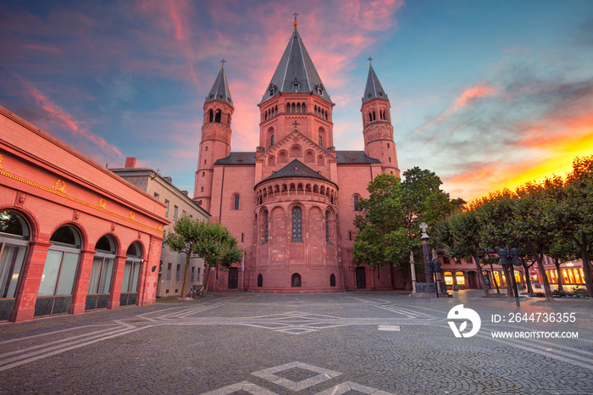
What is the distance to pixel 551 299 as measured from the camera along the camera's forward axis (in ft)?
59.2

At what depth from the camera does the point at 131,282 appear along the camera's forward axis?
17312mm

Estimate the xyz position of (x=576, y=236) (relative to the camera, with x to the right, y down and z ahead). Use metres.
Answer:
(17.64, 2.43, 17.78)

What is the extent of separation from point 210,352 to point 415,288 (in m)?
24.4

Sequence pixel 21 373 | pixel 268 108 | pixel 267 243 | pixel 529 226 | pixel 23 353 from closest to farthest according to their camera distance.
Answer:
pixel 21 373 < pixel 23 353 < pixel 529 226 < pixel 267 243 < pixel 268 108

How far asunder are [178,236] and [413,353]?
78.5 feet

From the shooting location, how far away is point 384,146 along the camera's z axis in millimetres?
49781

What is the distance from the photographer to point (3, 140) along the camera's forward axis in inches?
366

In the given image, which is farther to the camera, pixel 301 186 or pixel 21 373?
pixel 301 186

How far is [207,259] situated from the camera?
25.9 m

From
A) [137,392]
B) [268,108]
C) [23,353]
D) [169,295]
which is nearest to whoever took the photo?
[137,392]

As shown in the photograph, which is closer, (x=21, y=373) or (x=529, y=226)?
(x=21, y=373)

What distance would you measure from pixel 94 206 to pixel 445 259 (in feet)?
163

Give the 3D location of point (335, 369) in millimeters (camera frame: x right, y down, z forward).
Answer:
(680, 3042, 4980)

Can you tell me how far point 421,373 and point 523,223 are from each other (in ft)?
58.0

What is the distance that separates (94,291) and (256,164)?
32139mm

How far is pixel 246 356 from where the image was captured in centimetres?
596

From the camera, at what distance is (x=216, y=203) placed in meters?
45.8

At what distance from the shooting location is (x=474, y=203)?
24.9 meters

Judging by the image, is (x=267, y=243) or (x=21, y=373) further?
(x=267, y=243)

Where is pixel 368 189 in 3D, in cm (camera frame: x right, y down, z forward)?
(986, -110, 3841)

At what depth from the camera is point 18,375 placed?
15.5 feet

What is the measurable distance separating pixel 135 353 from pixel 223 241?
2342cm
